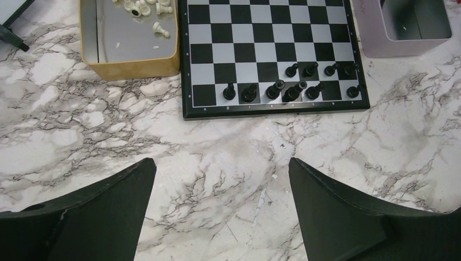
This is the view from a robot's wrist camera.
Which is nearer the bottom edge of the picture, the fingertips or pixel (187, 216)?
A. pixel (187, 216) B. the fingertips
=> A
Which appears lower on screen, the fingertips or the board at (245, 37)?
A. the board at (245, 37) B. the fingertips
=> B
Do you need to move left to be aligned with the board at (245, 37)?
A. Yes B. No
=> B
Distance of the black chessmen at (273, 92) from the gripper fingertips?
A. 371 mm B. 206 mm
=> B
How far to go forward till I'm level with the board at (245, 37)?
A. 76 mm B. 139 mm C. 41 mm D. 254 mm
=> D
